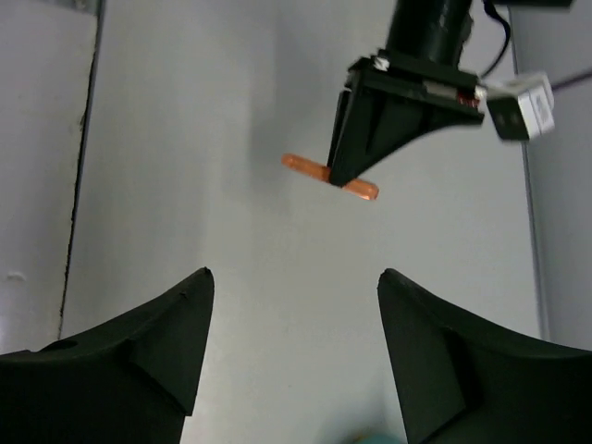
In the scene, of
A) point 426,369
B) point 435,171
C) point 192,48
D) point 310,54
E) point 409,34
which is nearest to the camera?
point 426,369

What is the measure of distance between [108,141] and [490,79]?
2.119 feet

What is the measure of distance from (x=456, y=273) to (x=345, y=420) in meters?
0.271

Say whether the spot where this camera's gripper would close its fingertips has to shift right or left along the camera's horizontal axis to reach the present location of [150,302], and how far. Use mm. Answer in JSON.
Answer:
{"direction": "left", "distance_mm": 43}

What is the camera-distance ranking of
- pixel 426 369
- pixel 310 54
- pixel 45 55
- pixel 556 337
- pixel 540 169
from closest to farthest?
pixel 426 369
pixel 45 55
pixel 310 54
pixel 556 337
pixel 540 169

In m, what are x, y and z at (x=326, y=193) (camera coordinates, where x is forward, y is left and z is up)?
(0.485, -0.032, 0.043)

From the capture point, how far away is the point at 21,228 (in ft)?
1.114

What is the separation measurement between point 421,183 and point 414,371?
1.589ft

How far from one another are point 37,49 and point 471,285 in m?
0.630

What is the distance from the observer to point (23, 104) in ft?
1.170

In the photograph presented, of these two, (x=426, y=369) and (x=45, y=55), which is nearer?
(x=426, y=369)

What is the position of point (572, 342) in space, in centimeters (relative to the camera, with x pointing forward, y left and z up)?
(63.0, -47.2, -20.4)

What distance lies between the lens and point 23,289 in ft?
1.091

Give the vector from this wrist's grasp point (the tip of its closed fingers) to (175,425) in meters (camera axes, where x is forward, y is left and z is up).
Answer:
(-0.044, 0.034, -0.037)

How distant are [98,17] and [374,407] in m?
0.568

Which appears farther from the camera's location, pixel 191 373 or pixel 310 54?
pixel 310 54

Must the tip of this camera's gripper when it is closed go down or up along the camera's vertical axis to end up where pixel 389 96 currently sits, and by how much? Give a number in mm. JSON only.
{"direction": "up", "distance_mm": 114}

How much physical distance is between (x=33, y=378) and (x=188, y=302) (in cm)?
6.7

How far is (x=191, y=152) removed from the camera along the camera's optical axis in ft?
1.382

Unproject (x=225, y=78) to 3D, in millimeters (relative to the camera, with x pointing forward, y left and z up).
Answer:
(453, 97, 185)

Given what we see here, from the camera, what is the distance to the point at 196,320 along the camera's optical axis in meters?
0.126

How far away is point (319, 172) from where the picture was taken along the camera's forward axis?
290 millimetres

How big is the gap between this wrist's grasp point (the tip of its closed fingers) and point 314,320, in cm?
31.4

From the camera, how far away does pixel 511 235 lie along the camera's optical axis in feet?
2.033

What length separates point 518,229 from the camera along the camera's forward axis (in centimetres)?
62.9

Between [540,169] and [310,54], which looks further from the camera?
[540,169]

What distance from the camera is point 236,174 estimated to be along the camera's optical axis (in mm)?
438
